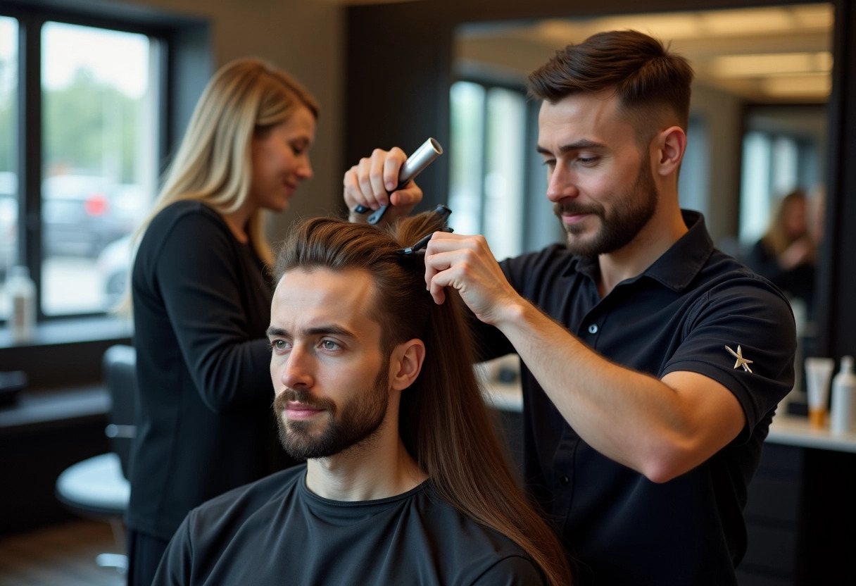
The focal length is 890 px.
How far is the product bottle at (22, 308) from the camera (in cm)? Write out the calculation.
Edges: (17, 265), (27, 341)
Real span ≈ 33.9 cm
Span in pixels = √((27 − 17)² + (341 − 265)²) = 77 px
Distance from the camera = focal length × real span ÷ span in pixels = 890 × 33.9 ÷ 77 = 391.8 cm
